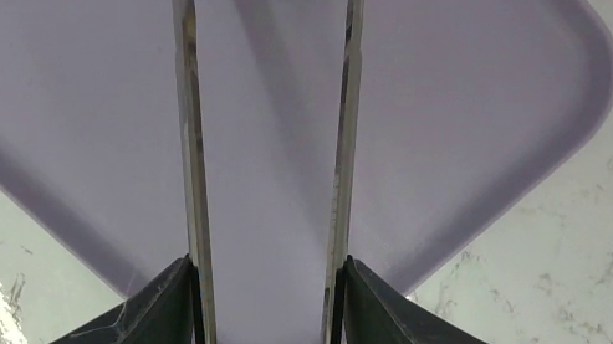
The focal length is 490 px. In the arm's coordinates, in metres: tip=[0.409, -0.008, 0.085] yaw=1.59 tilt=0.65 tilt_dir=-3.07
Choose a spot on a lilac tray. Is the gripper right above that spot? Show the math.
Lilac tray: pixel (25, 27)
Where the gripper would land: (275, 216)
Error right in the picture ≈ -0.104 m
Error up in the picture ≈ 0.082 m
Picture right, in the arm's axes = (cos(yaw), sin(yaw)) = (cos(1.59), sin(1.59)) = (-0.019, 1.000)
Picture up, in the arm's axes = (-sin(yaw), cos(yaw)) = (-1.000, -0.019)
Move = error right × picture right + error up × picture up = -0.104 × (-0.019, 1.000) + 0.082 × (-1.000, -0.019) = (-0.080, -0.106) m
Goal = tip + move = (0.409, -0.008) + (-0.080, -0.106) = (0.329, -0.114) m
Length of the move = √((-0.080)² + (-0.106)²) = 0.133 m
Lined up (within 0.02 m)? 0.133 ≥ 0.02, so no
